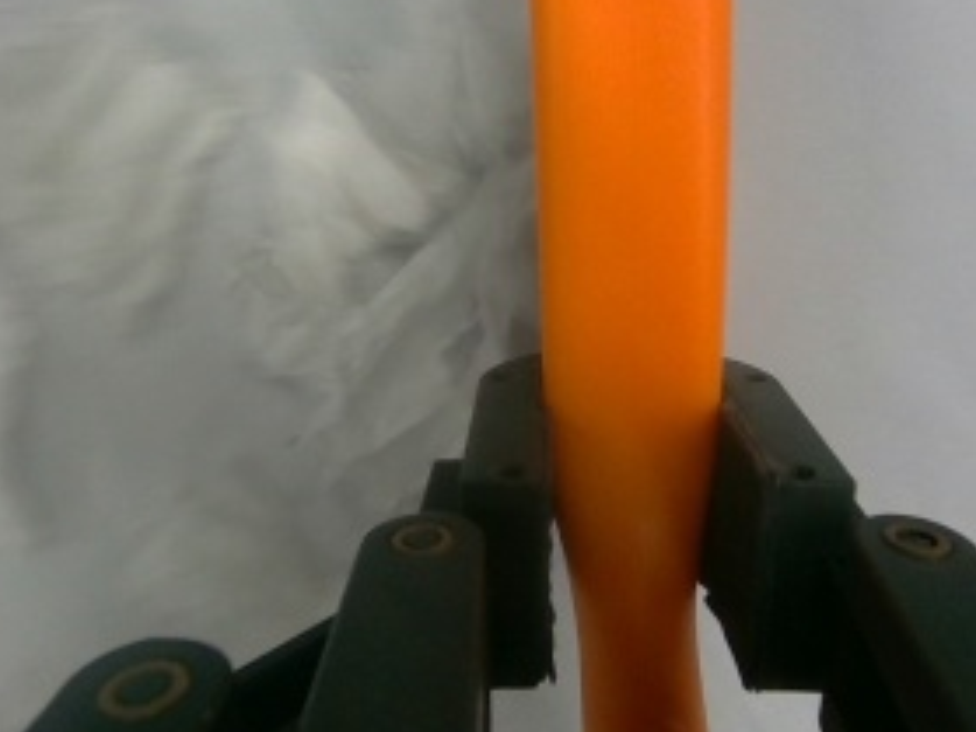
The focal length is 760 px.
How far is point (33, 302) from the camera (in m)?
0.146
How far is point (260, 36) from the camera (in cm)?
15.0
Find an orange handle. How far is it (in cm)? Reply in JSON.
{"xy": [631, 12], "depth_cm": 7.7}
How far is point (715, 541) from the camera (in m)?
0.091
